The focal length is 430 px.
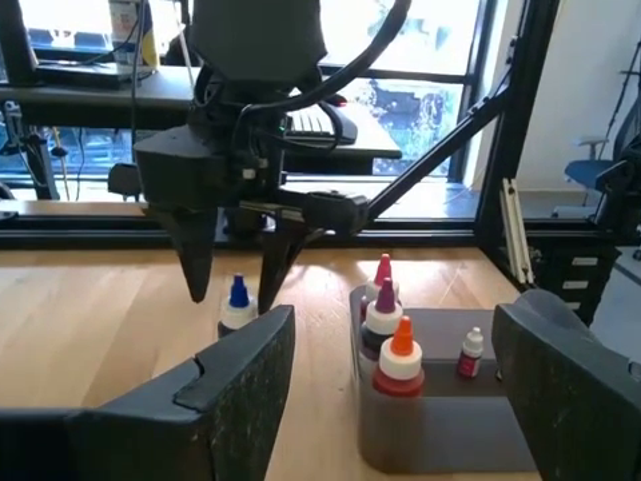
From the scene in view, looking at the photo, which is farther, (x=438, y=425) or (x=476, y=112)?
(x=476, y=112)

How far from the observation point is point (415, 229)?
0.66 metres

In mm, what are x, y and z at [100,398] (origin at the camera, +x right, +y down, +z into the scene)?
(-180, 130, 364)

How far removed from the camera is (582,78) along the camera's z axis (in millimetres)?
2589

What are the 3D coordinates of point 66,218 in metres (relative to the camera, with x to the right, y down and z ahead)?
(-0.348, -0.030, 0.616)

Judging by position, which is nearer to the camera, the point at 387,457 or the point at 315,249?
the point at 387,457

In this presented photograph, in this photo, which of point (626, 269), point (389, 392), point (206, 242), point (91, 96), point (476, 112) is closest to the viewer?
point (389, 392)

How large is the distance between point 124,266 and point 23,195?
2.04 m

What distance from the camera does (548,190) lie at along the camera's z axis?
288.1 centimetres

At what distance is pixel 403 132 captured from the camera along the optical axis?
295.8 cm

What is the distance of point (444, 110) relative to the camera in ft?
9.46

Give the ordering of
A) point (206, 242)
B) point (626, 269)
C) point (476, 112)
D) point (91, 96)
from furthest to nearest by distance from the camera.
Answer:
point (626, 269)
point (91, 96)
point (476, 112)
point (206, 242)

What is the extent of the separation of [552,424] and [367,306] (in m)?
0.26

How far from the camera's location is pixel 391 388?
0.912 ft

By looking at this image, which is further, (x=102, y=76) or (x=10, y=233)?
(x=102, y=76)

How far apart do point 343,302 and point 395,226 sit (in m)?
0.20

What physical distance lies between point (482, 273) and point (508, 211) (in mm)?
94

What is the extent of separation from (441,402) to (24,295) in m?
0.45

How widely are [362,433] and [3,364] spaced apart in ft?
1.05

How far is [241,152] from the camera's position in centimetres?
25.9

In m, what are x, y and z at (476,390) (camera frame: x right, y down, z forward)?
(0.118, 0.114, 0.319)

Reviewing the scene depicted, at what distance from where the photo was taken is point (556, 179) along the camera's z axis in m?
2.83

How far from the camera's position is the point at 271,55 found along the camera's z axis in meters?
0.23
